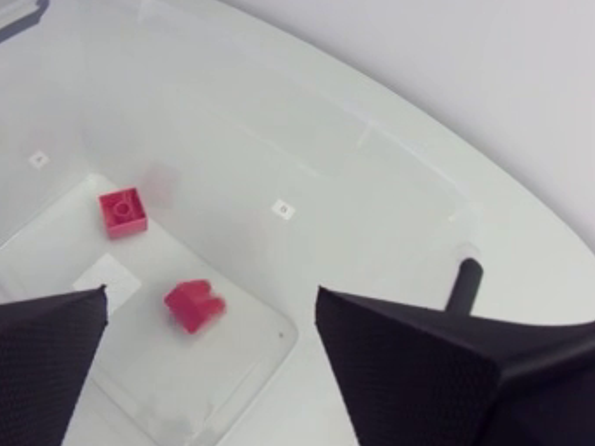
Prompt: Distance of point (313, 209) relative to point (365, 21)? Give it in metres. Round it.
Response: 0.36

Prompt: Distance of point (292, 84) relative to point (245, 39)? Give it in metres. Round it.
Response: 0.35

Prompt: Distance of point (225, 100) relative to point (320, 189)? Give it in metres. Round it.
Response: 0.07

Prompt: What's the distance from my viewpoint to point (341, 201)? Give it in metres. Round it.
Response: 0.20

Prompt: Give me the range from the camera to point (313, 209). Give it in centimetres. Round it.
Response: 22

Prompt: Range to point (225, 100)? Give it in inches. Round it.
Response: 8

